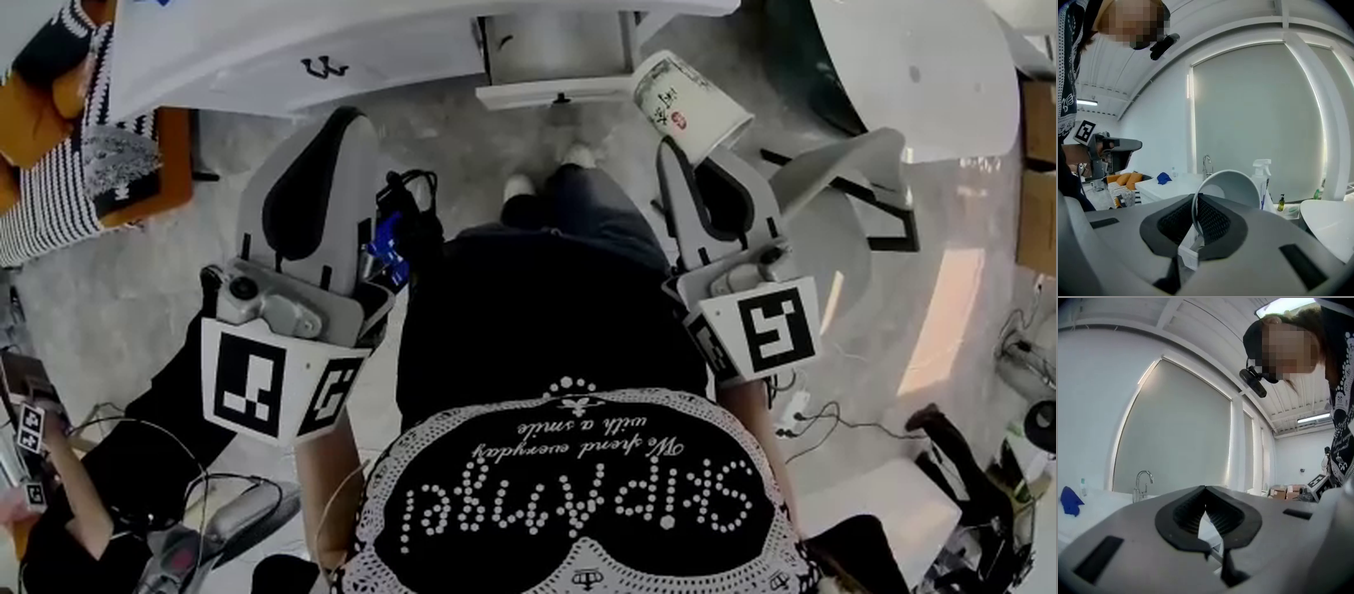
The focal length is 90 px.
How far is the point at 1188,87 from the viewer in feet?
3.618

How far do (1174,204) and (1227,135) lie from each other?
3.159ft

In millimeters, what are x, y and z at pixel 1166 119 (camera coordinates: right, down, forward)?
(-581, -437, 1191)

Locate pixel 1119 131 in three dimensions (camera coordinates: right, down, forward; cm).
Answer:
(-352.3, -72.2, 257.6)

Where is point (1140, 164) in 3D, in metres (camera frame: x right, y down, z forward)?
(-1.450, 0.361, 1.572)

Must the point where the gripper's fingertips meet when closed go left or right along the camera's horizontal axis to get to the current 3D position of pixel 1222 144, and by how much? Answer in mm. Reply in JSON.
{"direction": "right", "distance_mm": 208}

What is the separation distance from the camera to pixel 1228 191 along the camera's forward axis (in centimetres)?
13.0

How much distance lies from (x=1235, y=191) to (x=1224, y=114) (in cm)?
99.8

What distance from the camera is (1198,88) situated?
116.2 centimetres

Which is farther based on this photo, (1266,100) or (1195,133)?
(1195,133)

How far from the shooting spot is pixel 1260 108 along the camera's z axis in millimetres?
817

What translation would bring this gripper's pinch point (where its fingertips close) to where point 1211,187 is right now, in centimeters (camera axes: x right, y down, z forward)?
(2.7, 0.6, 2.4)

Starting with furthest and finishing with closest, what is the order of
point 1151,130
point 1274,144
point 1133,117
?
point 1133,117
point 1151,130
point 1274,144

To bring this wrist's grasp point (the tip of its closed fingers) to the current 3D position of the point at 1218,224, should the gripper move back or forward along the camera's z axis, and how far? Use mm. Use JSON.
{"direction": "back", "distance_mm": 42}

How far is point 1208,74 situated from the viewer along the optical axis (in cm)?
109.1

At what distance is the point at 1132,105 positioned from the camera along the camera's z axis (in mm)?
1995

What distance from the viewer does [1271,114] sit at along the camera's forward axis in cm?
77.7

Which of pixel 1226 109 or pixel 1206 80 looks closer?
pixel 1226 109

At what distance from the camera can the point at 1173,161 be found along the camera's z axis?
1.090m

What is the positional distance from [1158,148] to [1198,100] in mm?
958

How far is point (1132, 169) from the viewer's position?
5.916ft

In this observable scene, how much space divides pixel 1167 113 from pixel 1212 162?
3.225 feet

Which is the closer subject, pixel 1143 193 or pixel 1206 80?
pixel 1143 193

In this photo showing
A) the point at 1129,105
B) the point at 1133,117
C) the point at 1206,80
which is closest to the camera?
the point at 1206,80

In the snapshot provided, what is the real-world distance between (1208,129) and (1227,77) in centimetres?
76.7

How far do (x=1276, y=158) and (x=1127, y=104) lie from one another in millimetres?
3869

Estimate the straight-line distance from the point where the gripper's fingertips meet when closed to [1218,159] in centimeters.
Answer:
91.9
